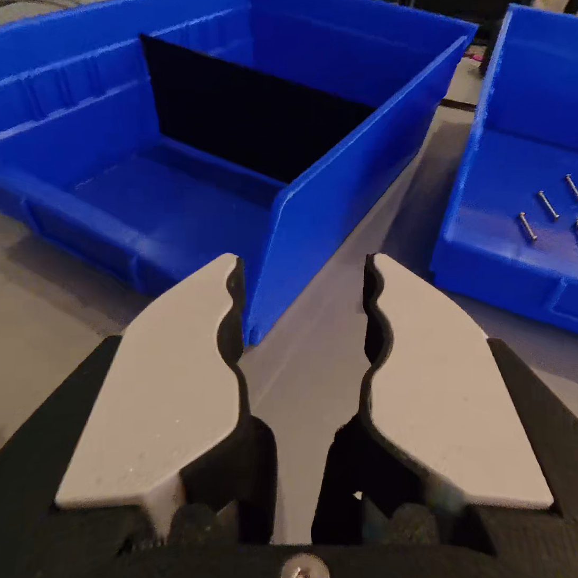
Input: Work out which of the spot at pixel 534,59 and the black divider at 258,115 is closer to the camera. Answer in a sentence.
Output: In the depth comparison of the spot at pixel 534,59 and the black divider at 258,115, the closer one is the black divider at 258,115.
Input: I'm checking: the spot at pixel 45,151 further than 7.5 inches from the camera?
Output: yep
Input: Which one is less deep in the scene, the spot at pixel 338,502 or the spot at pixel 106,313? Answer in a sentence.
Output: In the comparison between the spot at pixel 338,502 and the spot at pixel 106,313, the closer to the camera is the spot at pixel 338,502.
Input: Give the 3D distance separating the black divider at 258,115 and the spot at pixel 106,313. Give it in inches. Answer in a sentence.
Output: distance from the black divider at 258,115 to the spot at pixel 106,313 is roughly 6.5 inches
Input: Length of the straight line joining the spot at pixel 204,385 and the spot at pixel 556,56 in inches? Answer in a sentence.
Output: Measured point to point, the spot at pixel 204,385 and the spot at pixel 556,56 are 17.7 inches apart.
